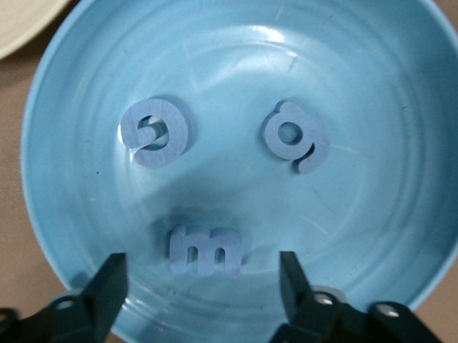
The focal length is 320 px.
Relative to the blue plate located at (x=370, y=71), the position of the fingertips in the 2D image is lower.
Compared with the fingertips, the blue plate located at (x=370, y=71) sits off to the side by 8 centimetres to the right.
